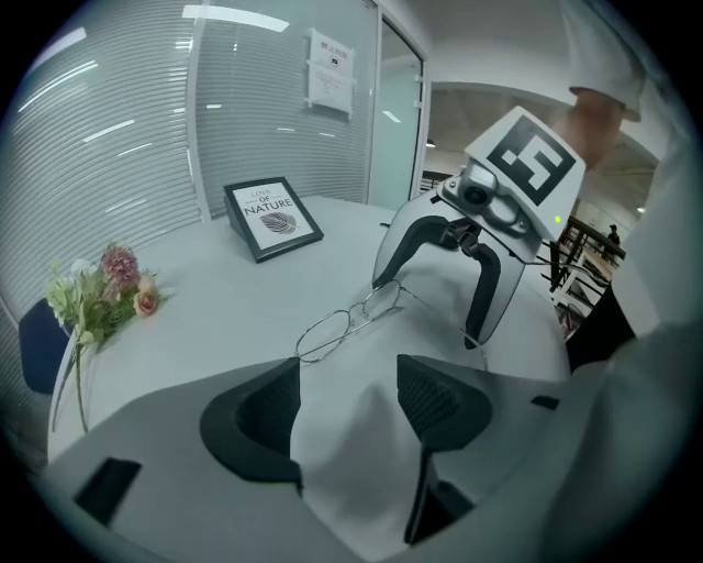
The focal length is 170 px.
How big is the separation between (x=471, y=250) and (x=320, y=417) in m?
0.182

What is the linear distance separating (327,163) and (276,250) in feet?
2.789

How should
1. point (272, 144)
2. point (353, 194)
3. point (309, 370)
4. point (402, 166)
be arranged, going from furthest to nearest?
point (402, 166) → point (353, 194) → point (272, 144) → point (309, 370)

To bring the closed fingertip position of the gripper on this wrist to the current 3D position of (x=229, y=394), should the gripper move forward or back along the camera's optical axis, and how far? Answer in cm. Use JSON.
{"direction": "back", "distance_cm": 6.9}

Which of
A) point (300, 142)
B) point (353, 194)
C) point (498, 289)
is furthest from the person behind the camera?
point (353, 194)

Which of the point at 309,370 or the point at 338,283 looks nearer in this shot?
the point at 309,370

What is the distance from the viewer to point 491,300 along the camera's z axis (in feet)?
0.358

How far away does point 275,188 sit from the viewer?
1.144 feet

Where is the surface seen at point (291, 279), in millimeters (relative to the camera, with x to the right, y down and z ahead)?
(-88, 3, 241)

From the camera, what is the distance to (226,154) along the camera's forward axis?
0.479 m

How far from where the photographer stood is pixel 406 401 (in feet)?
0.255

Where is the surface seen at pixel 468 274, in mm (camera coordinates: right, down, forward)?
(220, -7, 270)

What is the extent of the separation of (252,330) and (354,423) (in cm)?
13.9

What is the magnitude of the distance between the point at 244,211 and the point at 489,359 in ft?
1.488

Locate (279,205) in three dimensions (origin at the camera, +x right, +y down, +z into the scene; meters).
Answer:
(-0.158, -0.164, 0.337)

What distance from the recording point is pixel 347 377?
5.17 inches

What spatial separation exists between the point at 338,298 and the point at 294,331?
0.070 m

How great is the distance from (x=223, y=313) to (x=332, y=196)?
0.999 meters

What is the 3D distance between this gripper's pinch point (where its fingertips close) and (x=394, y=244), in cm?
10.0

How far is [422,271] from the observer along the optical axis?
0.272 m

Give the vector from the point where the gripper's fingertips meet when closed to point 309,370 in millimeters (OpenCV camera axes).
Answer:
(-45, 29, 25)

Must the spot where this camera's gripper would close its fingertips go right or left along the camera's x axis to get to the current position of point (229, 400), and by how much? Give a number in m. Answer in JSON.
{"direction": "left", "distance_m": 0.046}

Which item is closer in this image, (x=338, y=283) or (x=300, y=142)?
(x=338, y=283)

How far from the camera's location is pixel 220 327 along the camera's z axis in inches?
6.38

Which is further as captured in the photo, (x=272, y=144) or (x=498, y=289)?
(x=272, y=144)

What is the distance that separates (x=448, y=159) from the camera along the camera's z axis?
3451 mm

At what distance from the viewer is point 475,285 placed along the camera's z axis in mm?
244
